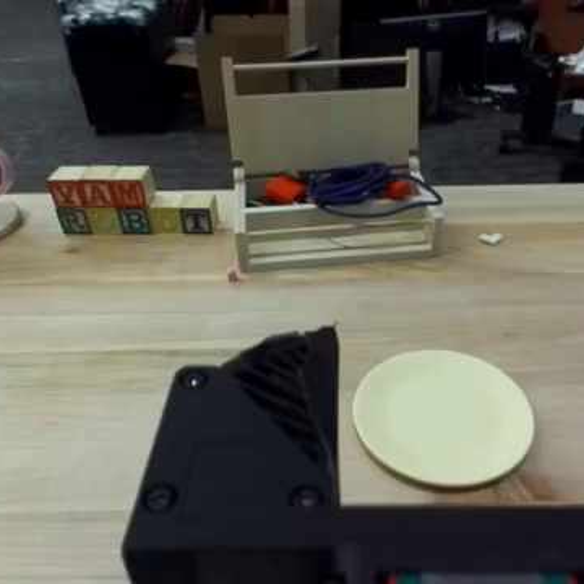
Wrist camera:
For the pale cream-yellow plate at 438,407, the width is 0.114 m.
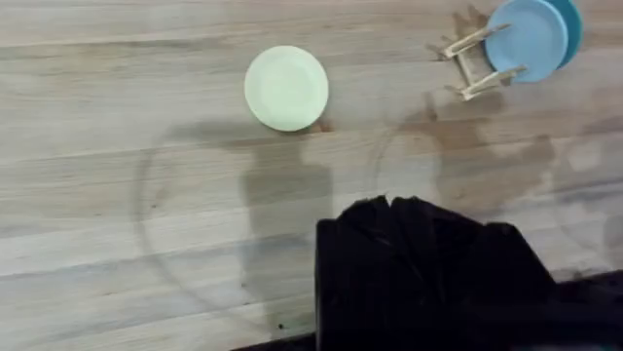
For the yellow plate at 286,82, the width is 0.114 m.
